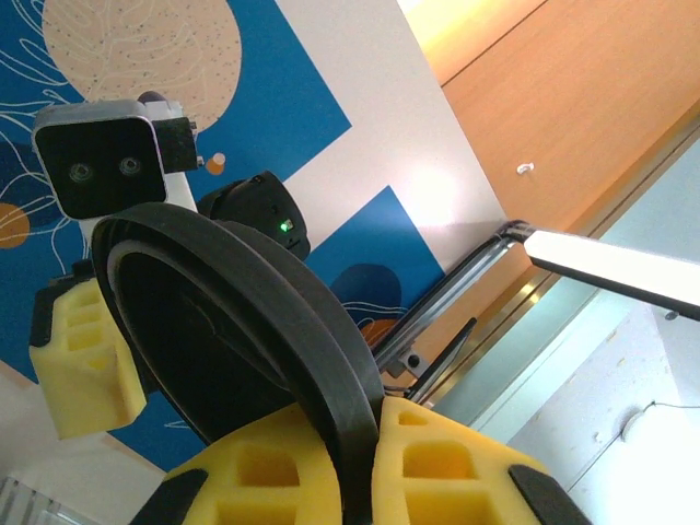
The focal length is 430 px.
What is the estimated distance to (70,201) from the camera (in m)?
0.177

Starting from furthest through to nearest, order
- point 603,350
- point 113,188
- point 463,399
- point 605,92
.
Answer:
1. point 603,350
2. point 463,399
3. point 605,92
4. point 113,188

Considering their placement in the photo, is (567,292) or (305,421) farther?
(567,292)

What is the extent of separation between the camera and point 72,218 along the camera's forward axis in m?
0.181

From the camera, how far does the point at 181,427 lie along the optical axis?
71.9 centimetres

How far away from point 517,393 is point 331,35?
217.6 cm

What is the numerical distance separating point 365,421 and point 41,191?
2.111 ft

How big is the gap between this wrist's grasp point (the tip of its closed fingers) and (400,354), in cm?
78.1

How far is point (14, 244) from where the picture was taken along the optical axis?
559 millimetres

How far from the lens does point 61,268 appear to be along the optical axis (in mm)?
588

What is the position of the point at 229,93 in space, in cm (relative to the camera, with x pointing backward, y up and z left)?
(-63.1, 24.8, 17.9)

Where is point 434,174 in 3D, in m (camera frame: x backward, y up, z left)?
(-0.826, 0.168, -0.161)

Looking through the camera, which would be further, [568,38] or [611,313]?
[611,313]

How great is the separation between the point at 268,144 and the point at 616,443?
3.113 m

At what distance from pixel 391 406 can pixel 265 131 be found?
0.642 metres

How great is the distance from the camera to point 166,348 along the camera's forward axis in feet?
0.396

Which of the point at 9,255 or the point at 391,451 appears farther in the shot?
the point at 9,255

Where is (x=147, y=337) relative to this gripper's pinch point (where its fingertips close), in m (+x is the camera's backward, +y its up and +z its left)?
(-0.024, 0.014, 0.058)

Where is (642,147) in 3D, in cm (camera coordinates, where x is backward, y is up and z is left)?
(-133.4, 36.0, -91.5)

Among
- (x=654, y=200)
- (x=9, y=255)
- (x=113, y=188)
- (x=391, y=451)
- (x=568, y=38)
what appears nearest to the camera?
(x=391, y=451)

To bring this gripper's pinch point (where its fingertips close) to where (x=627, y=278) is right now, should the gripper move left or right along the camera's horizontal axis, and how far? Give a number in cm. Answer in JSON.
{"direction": "right", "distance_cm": 41.9}

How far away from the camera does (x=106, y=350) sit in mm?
141

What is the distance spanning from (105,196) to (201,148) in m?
0.485

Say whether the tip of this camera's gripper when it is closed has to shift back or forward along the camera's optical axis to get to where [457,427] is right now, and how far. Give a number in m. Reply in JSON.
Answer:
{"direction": "back", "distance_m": 0.018}

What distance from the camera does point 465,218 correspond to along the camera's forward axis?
88.4 centimetres

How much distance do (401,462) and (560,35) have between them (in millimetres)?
1288

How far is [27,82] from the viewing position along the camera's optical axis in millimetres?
527
